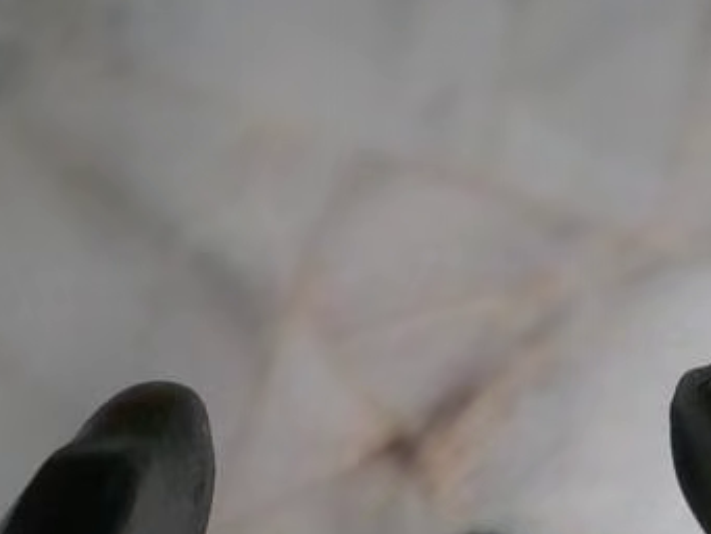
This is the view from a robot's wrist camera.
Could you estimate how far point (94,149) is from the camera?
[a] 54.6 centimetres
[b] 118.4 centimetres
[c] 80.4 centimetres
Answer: [c] 80.4 centimetres
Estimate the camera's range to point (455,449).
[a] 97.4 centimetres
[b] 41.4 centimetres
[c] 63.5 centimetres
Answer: [c] 63.5 centimetres
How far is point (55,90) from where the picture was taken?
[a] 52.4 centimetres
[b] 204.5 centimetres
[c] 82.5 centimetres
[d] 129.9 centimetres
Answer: [c] 82.5 centimetres
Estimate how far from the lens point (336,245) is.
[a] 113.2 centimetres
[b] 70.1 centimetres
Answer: [b] 70.1 centimetres
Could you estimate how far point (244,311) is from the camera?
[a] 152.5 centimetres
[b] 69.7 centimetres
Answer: [b] 69.7 centimetres
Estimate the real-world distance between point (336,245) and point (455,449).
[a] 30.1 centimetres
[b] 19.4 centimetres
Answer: [b] 19.4 centimetres
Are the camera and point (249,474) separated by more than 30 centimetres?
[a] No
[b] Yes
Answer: [b] Yes
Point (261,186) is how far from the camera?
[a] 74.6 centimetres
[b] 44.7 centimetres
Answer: [a] 74.6 centimetres
